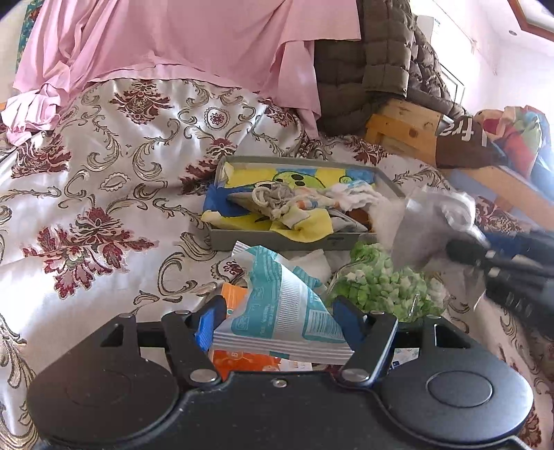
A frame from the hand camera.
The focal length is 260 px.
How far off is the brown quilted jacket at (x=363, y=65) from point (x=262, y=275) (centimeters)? 81.6 centimeters
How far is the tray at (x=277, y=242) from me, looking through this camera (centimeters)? 33.1 centimeters
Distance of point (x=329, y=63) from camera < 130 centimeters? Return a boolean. True
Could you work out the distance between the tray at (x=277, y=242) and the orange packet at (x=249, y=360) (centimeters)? 18.6 centimeters
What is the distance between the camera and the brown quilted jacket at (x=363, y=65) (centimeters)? 65.8 centimeters
